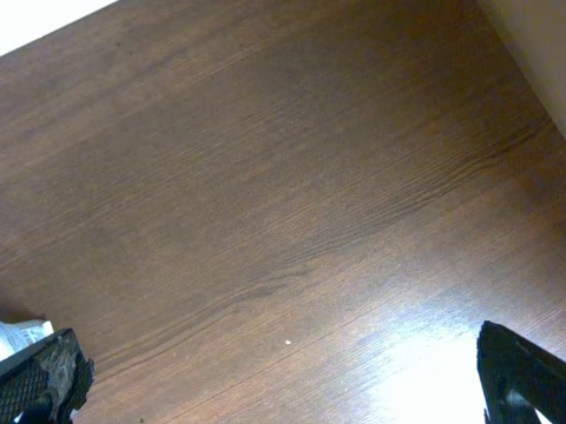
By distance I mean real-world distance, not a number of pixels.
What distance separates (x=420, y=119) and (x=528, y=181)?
0.517ft

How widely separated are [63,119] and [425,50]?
47.3cm

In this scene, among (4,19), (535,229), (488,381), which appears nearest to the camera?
(488,381)

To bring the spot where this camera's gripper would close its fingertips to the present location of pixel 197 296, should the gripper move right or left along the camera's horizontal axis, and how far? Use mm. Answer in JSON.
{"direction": "left", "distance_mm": 96}

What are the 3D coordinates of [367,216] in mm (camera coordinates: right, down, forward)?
(102, 5, 473)

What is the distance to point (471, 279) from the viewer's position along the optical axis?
18.64 inches

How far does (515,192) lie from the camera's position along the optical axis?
493mm

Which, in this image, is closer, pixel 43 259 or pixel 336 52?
pixel 43 259

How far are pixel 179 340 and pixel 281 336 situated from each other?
117 millimetres

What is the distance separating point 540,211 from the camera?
492 millimetres

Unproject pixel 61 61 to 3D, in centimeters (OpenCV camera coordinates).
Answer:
(-28.2, -19.2, 46.9)

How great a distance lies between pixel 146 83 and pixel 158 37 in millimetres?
65

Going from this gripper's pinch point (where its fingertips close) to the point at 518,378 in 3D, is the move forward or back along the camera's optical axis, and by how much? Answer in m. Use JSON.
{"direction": "back", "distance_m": 0.024}

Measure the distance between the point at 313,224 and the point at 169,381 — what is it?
24.6 cm

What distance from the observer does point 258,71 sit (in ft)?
1.600

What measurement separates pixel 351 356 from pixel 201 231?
230mm

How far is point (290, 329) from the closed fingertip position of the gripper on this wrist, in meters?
0.368

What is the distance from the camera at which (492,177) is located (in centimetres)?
49.3

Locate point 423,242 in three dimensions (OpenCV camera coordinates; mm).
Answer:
(171, 37, 475)

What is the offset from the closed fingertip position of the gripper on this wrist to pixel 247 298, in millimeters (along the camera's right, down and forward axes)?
(-38, 67, 354)

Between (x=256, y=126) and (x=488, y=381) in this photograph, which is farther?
(x=256, y=126)

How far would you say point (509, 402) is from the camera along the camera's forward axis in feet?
0.243

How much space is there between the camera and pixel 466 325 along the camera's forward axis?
0.465m

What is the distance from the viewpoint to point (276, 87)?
19.15 inches

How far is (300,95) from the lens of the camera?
0.488 m

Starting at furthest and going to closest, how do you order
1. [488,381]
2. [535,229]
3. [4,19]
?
[535,229] → [4,19] → [488,381]

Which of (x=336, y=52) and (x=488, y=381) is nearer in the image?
(x=488, y=381)
